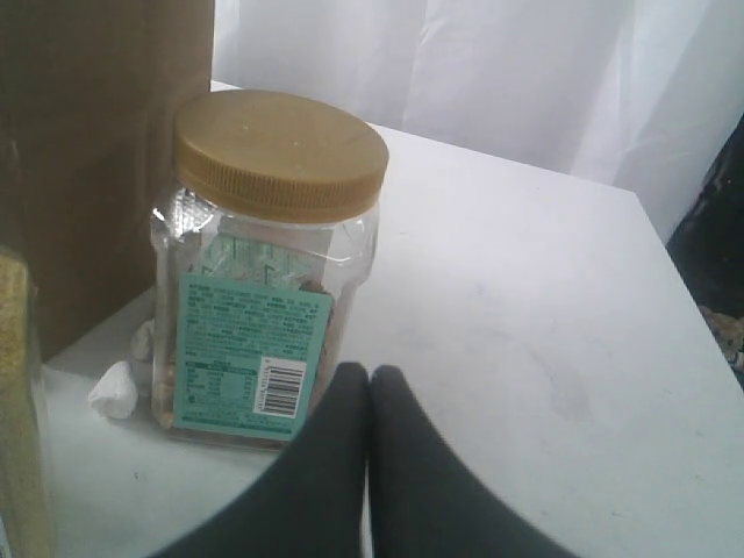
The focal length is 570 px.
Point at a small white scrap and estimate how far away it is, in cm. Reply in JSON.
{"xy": [112, 398], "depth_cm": 29.0}
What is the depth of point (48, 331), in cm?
31.2
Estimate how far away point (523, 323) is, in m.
0.433
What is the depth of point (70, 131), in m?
0.257
